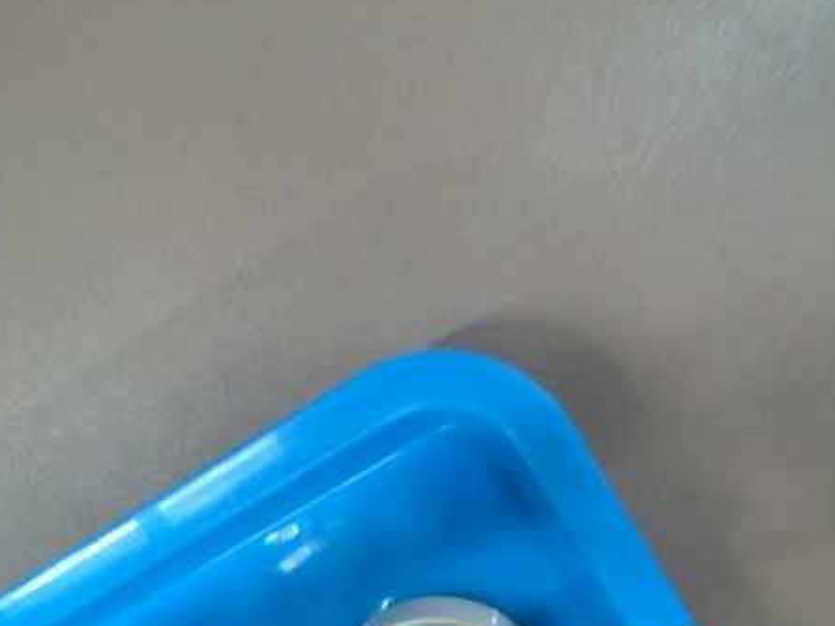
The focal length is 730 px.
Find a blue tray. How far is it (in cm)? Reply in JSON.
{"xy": [435, 475], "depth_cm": 20.1}
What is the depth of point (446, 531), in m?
0.20
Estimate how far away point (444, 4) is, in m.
0.18
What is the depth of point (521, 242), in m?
0.19
